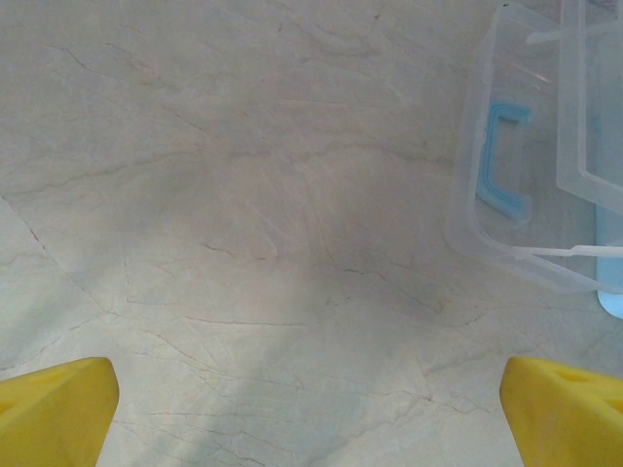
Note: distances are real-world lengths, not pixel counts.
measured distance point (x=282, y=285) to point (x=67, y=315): 0.144 metres.
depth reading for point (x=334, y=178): 0.328 metres.
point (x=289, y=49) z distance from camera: 0.364 metres.
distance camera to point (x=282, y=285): 0.287 metres.
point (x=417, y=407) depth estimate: 0.281 metres.
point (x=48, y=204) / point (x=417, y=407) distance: 0.302 metres.
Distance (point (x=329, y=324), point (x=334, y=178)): 0.123 metres.
